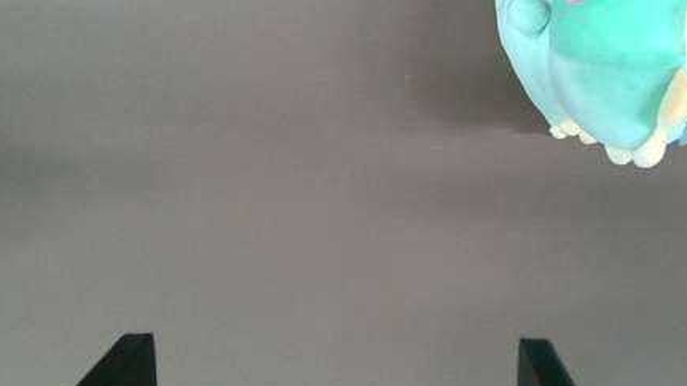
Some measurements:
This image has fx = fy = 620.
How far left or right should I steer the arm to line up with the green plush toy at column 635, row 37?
5.4 inches right.
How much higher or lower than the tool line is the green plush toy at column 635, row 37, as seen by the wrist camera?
3.5 inches up.
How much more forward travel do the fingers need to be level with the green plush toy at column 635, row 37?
6.0 inches.
